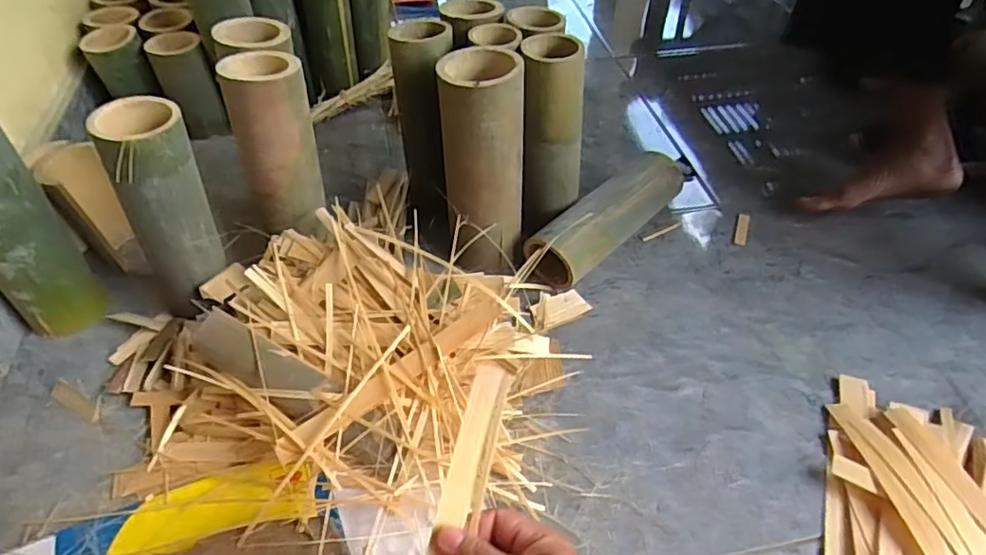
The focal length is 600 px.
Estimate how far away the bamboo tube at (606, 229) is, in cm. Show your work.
Opposite edges: (530, 280), (682, 164)
Real span ≈ 27.4 cm
Span in pixels = √((682 − 530)² + (280 − 164)²) = 191 px
Distance = focal length × real span / span in pixels = 600 × 27.4 / 191 = 86.1 cm
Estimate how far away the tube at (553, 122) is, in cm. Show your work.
Opposite edges: (545, 32), (547, 224)
Real span ≈ 25.7 cm
Span in pixels = √((547 − 545)² + (224 − 32)²) = 192 px
Distance = focal length × real span / span in pixels = 600 × 25.7 / 192 = 80.3 cm
